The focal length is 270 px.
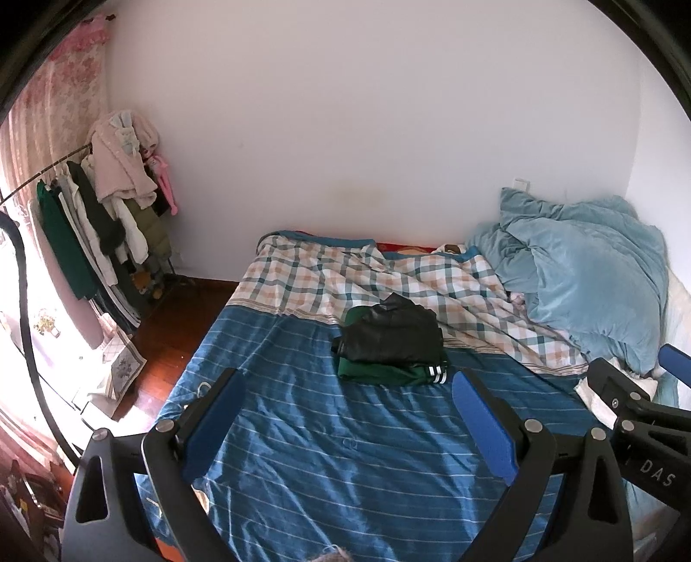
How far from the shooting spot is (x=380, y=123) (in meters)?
0.942

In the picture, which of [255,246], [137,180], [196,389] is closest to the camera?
[196,389]

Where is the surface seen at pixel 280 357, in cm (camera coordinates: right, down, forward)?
(-22.4, 21.0, 80.2)

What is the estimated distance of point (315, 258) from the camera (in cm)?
117.1

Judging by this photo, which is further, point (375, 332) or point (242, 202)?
point (242, 202)

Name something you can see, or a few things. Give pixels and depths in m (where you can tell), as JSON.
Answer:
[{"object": "clothes rack", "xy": [99, 216]}, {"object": "blue striped sheet", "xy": [367, 467], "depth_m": 0.539}, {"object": "plaid sheet", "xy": [328, 281], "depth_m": 1.063}, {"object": "folded green garment", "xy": [380, 373], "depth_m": 0.721}]

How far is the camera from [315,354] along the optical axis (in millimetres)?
816

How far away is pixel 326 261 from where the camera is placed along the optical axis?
1156mm

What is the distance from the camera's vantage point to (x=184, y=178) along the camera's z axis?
4.013 ft

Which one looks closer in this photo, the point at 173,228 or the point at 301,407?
the point at 301,407

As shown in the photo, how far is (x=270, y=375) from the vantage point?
0.749 m

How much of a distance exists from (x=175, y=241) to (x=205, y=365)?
1252mm

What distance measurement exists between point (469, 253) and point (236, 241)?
4.161 feet

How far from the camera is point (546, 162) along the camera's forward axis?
858 millimetres

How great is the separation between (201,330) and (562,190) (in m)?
2.133

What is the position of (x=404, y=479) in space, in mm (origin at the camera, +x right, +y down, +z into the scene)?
(130, 454, 511)

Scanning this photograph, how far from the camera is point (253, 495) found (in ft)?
1.549

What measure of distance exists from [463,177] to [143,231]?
1.595m
